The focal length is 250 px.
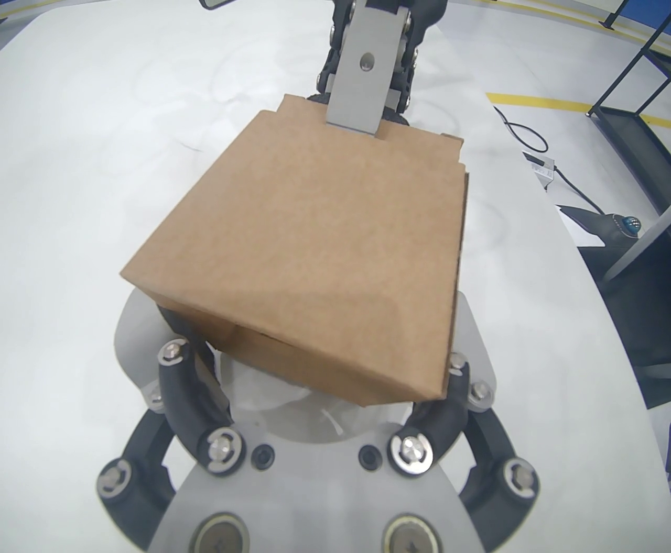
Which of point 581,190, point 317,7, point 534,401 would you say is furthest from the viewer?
point 581,190

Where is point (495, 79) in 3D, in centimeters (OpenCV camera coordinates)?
(107.2, -123.2, 143.2)

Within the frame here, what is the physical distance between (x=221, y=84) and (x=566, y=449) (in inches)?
14.71

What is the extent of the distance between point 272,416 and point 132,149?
0.714 feet

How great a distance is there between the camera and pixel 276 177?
95 millimetres

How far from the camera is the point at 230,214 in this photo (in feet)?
0.282

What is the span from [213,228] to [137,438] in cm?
6.9

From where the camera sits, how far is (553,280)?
0.171 metres

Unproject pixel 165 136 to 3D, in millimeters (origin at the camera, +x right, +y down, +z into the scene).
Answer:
(-124, -116, 194)

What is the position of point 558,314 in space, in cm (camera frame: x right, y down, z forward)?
(15.8, 2.2, 15.9)

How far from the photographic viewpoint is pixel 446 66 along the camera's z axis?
29.2 centimetres

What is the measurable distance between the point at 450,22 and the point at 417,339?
2846mm

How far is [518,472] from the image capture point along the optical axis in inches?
2.43

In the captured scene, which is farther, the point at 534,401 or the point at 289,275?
the point at 534,401

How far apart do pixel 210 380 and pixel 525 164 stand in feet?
1.004

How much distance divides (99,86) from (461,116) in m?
0.356

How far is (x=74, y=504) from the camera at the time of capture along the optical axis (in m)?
0.096

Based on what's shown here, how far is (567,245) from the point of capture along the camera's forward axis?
0.612ft

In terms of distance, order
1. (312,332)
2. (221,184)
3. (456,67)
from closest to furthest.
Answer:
(312,332), (221,184), (456,67)

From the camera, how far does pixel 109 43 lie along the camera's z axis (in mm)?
253

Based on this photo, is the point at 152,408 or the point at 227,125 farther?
the point at 227,125

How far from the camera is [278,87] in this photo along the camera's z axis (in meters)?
0.233
